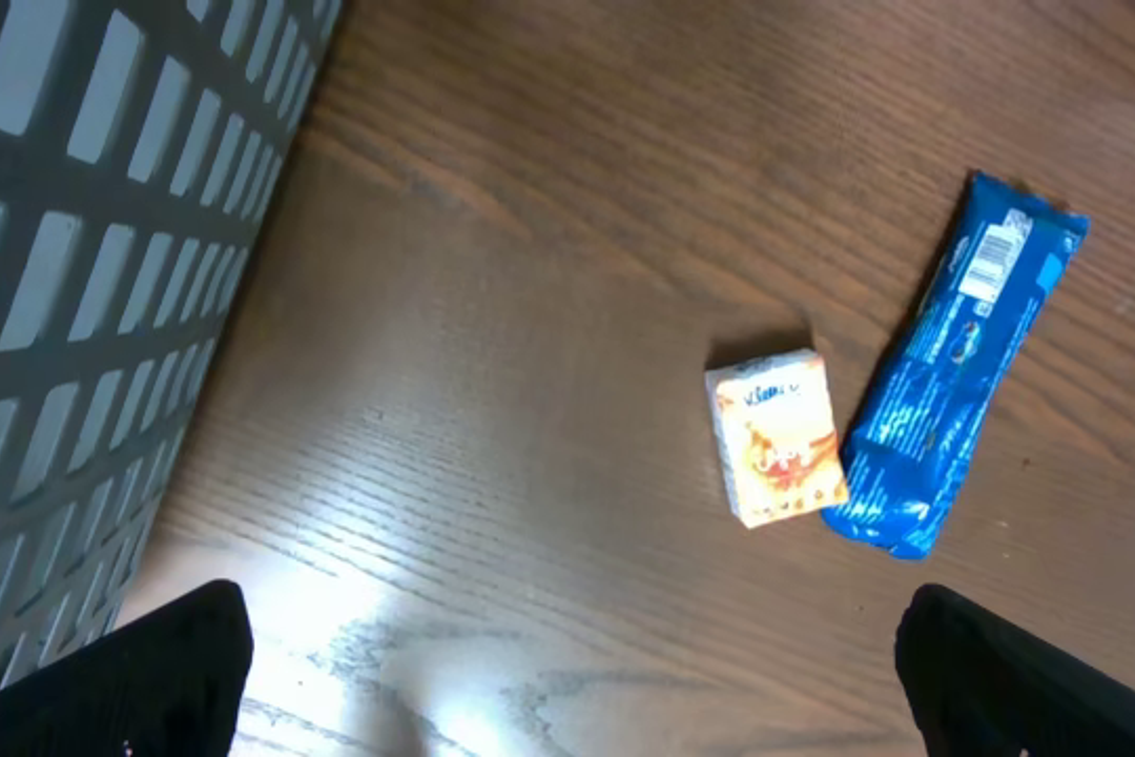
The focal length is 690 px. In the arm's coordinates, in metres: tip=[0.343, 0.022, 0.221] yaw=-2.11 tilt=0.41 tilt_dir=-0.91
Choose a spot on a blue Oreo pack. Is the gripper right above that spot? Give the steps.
Blue Oreo pack: pixel (1016, 240)
Spot straight below the gripper: (489, 414)
Gap right in the picture: about 0.244 m
Gap up in the picture: about 0.087 m
Picture right, in the arm's axes = (cos(yaw), sin(yaw)) = (cos(-2.11), sin(-2.11)) = (-0.513, -0.858)
Picture up, in the arm's axes = (-sin(yaw), cos(yaw)) = (0.858, -0.513)
Move = gap right * picture right + gap up * picture up = 0.244 * (-0.513, -0.858) + 0.087 * (0.858, -0.513) = (-0.051, -0.254) m
New position = tip + move = (0.343, 0.022) + (-0.051, -0.254) = (0.292, -0.232) m
Length of the move = sqrt((-0.051)^2 + (-0.254)^2) = 0.259 m
Lined up (within 0.02 m)? 0.259 >= 0.02, so no
